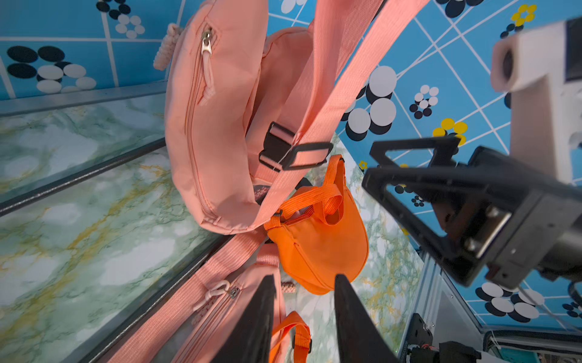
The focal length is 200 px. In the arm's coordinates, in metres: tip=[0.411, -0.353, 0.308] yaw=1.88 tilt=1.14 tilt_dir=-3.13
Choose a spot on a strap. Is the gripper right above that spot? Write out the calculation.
Strap: at (292, 322)
Going straight down, the gripper lands at: (195, 305)
Offset right in the picture ≈ 0.129 m
Offset up in the picture ≈ -0.019 m
Picture right, in the arm's axes = (cos(yaw), sin(yaw)) = (cos(1.88), sin(1.88)) = (-0.304, 0.953)
Picture up, in the arm's axes = (-sin(yaw), cos(yaw)) = (-0.953, -0.304)
Move = offset right × picture right + offset up × picture up = 0.129 × (-0.304, 0.953) + (-0.019) × (-0.953, -0.304) = (-0.021, 0.129) m
Goal = tip + move = (0.411, -0.353) + (-0.021, 0.129) = (0.390, -0.224) m
Distance to move = √((-0.021)² + 0.129²) = 0.131 m
Lined up (within 0.02 m)? 0.131 ≥ 0.02, so no
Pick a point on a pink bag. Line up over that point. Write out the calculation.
Pink bag: at (225, 99)
Going straight down, the gripper lands at: (195, 305)
Offset right in the picture ≈ -0.048 m (measured in the arm's xy plane; from this camera angle, the point appears right of the landing spot)
Offset up in the picture ≈ 0.202 m
Picture right, in the arm's axes = (cos(yaw), sin(yaw)) = (cos(1.88), sin(1.88)) = (-0.304, 0.953)
Picture up, in the arm's axes = (-sin(yaw), cos(yaw)) = (-0.953, -0.304)
Move = offset right × picture right + offset up × picture up = -0.048 × (-0.304, 0.953) + 0.202 × (-0.953, -0.304) = (-0.178, -0.107) m
Goal = tip + move = (0.411, -0.353) + (-0.178, -0.107) = (0.233, -0.460) m
Distance to move = √((-0.178)² + (-0.107)²) = 0.208 m
Already lined up (within 0.02 m)? 0.208 ≥ 0.02, so no
